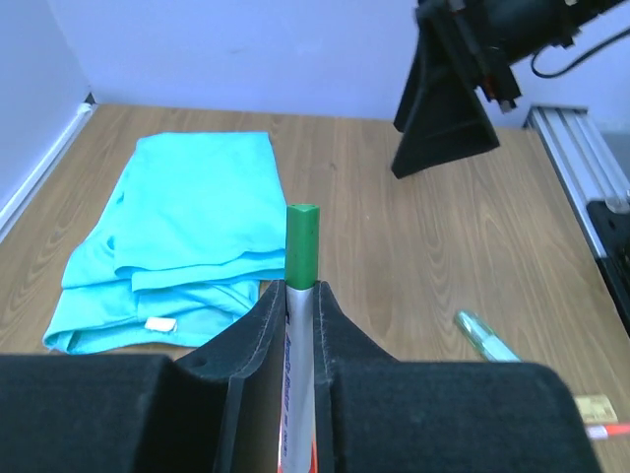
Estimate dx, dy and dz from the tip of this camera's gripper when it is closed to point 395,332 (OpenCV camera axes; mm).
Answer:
(85, 74, 243)

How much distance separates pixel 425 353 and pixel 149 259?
30.0 centimetres

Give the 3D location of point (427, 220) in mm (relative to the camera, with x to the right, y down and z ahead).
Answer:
(139, -26, 486)

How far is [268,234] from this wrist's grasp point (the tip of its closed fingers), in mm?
303

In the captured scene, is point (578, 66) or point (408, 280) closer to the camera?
point (408, 280)

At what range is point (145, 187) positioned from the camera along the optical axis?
473 mm

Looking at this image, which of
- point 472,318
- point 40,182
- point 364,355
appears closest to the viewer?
point 364,355

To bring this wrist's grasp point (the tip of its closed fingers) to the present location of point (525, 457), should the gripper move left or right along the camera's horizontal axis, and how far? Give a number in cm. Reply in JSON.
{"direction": "right", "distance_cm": 2.2}

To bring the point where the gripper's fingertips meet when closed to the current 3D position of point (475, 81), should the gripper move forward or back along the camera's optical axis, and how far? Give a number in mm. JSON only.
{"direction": "forward", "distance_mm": 91}

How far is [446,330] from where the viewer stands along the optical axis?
1.294 feet

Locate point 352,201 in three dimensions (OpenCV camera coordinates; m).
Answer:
(0.046, -0.052, 0.503)

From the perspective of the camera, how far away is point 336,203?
50.0 centimetres

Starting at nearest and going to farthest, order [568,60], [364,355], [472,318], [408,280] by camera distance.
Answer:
[364,355] → [472,318] → [408,280] → [568,60]

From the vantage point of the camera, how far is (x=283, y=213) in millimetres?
471

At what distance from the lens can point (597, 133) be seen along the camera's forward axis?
59.9 centimetres

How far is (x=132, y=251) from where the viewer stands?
40.5 cm

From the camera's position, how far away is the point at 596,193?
1.702 feet

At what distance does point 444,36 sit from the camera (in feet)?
0.718

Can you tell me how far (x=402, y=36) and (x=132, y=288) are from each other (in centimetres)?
49.6

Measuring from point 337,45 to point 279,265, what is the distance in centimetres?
36.5

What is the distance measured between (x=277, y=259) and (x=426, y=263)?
17.2cm

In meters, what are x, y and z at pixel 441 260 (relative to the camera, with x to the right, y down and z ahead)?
(0.144, 0.023, 0.449)

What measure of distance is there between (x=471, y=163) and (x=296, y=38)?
0.316 metres

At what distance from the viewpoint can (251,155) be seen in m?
0.523

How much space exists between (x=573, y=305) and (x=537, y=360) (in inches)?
3.39

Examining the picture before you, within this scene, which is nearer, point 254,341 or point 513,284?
point 254,341
